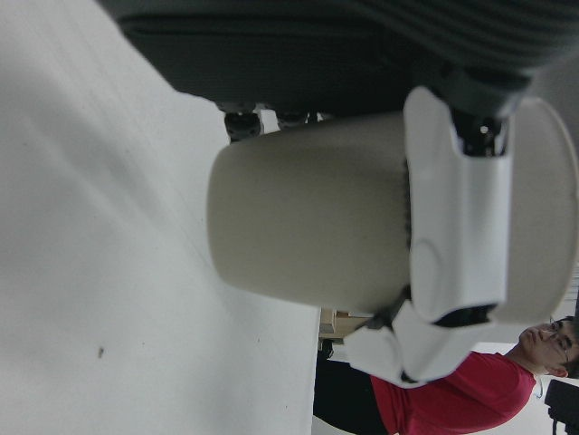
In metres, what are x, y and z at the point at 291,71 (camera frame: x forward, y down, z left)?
(0.093, -0.032, 0.000)

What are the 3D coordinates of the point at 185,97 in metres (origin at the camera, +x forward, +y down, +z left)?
(0.400, -0.113, 0.101)

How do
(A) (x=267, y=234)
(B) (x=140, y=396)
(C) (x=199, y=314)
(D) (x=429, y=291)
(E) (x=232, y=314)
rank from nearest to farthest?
(D) (x=429, y=291) < (A) (x=267, y=234) < (B) (x=140, y=396) < (C) (x=199, y=314) < (E) (x=232, y=314)

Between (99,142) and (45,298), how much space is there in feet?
0.349

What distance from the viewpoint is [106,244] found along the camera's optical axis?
28.4cm

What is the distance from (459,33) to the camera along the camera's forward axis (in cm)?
6.3

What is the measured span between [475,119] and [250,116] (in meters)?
0.092

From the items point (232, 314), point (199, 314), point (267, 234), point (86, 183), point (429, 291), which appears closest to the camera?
point (429, 291)

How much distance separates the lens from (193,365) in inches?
16.23

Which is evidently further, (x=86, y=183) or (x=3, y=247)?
(x=86, y=183)

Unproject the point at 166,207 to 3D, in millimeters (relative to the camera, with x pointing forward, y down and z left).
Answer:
(359, -7, 107)

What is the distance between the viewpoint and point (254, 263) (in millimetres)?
125

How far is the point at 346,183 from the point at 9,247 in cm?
19.1

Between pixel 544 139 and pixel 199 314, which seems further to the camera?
pixel 199 314

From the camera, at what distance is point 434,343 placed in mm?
90

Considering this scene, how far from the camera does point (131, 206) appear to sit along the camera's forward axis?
0.312 meters

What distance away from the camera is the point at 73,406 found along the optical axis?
254mm

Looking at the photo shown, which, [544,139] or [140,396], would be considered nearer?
[544,139]

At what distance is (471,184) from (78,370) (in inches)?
10.46

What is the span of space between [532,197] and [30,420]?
26.0cm

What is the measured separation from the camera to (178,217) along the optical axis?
1.254 ft

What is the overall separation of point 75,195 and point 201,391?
26.2cm

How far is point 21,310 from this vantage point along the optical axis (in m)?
0.220
